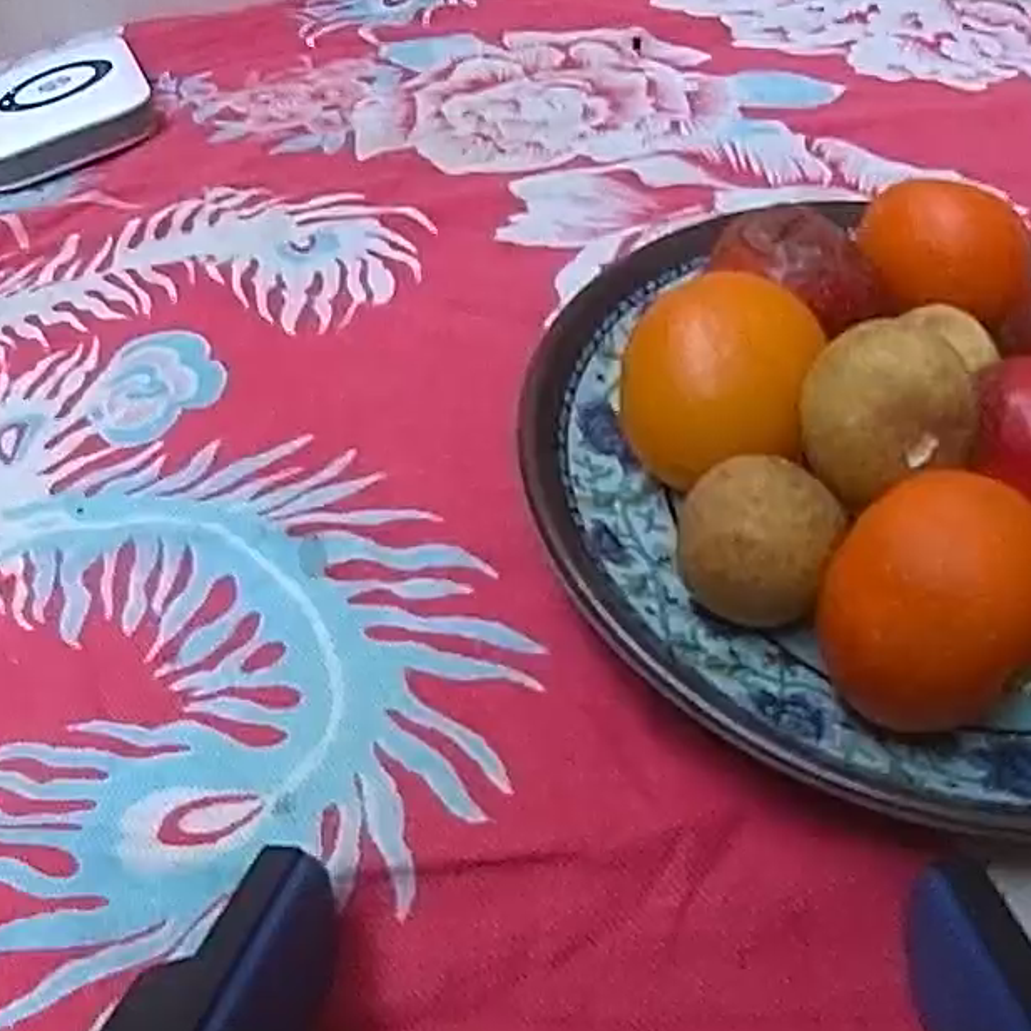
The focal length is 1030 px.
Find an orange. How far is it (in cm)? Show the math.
Pixel: (939, 604)
Edges: (857, 519), (1019, 681)
Size in pixels = √((1019 - 857)² + (681 - 519)²) = 229 px
True size ≈ 2.8 cm
Distance = focal length · true size / size in pixels = 1030 · 2.8 / 229 = 12.6 cm
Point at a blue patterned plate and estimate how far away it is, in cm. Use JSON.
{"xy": [1023, 777], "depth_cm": 12.7}
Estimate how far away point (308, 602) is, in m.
0.155
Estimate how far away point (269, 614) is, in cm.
15.3
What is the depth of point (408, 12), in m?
0.335
